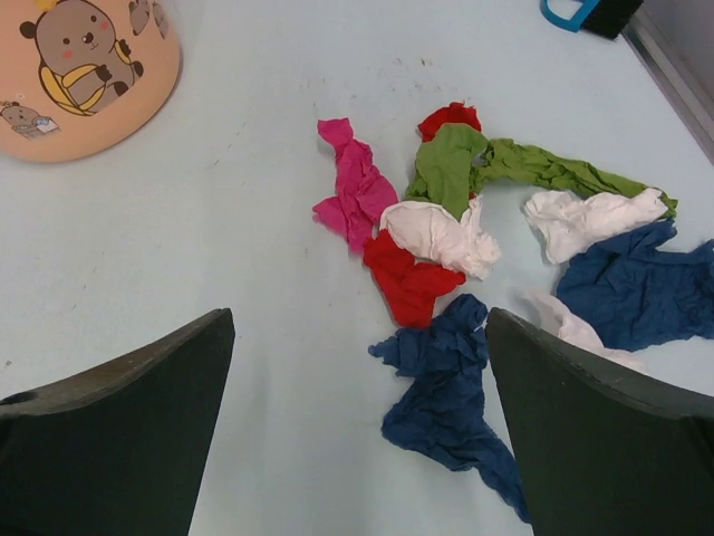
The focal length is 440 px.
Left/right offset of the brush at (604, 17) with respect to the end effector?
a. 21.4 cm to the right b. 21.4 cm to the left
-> a
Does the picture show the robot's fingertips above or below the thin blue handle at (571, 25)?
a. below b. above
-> a
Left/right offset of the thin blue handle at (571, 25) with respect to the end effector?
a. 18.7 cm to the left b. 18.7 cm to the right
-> b
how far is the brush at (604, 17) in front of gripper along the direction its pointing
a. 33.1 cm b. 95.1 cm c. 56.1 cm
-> a
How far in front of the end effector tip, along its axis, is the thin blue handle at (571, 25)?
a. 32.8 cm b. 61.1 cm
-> a
